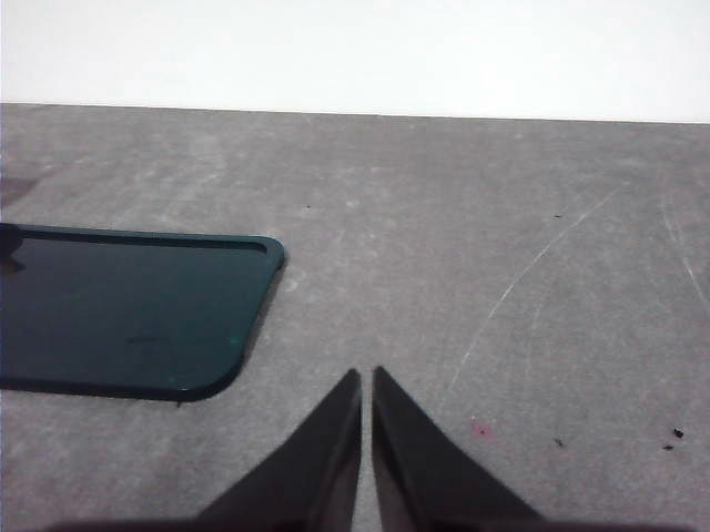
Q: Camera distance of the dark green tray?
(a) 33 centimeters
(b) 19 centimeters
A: (a)
